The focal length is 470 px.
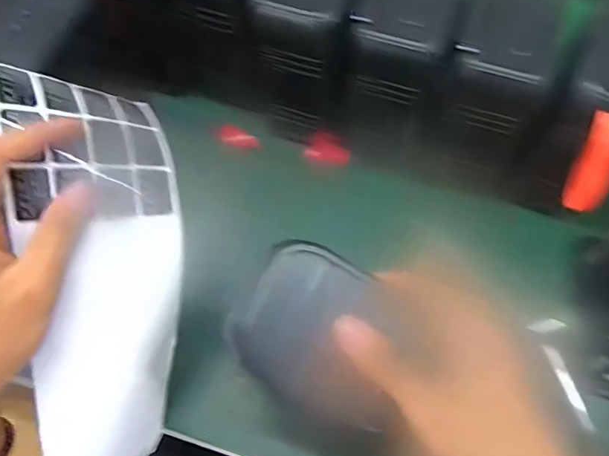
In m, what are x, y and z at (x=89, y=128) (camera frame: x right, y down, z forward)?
(-0.125, -0.057, 0.296)

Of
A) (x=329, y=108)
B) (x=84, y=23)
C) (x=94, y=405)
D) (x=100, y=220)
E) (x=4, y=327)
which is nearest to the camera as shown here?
(x=4, y=327)

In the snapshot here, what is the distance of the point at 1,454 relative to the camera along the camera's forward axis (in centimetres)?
28.5

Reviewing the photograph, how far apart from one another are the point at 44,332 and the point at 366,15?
30.0cm

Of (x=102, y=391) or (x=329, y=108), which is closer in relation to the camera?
(x=102, y=391)

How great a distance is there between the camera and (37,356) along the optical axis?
0.27m

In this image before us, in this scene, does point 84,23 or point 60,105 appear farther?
point 84,23

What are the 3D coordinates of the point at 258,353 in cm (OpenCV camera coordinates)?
(-2.3, 6.6, 24.1)

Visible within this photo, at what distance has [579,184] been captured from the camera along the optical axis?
1.122 ft

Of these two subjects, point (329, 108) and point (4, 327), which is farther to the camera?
point (329, 108)

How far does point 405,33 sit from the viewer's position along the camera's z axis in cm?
35.5

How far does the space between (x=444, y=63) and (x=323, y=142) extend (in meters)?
0.15

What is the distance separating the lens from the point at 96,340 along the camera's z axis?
11.51 inches

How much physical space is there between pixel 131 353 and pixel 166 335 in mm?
25

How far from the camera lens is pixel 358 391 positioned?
0.787 feet

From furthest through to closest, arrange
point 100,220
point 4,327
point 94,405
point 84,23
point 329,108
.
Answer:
point 329,108, point 84,23, point 94,405, point 100,220, point 4,327

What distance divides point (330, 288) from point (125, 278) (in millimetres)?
131

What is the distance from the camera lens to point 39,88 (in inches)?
11.33

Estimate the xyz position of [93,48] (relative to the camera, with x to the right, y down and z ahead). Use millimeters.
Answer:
(-159, -134, 389)

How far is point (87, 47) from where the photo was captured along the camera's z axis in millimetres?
384

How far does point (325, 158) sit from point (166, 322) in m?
0.23

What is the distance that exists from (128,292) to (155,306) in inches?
0.88

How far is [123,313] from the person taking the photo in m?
0.30
